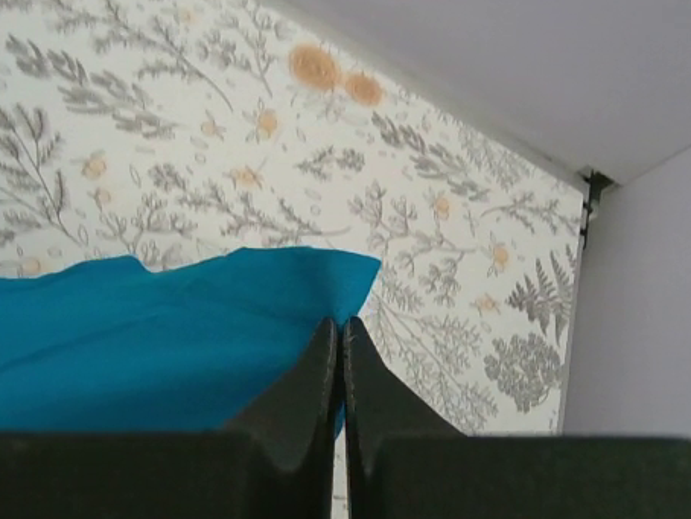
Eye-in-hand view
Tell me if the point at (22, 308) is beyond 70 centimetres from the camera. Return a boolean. false
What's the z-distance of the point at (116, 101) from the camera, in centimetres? 35.9 centimetres
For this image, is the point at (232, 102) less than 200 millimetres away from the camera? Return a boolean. false
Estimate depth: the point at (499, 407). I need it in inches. 15.6 inches
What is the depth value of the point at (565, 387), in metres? 0.425 metres
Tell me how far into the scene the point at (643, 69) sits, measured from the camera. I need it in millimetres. 436 millimetres
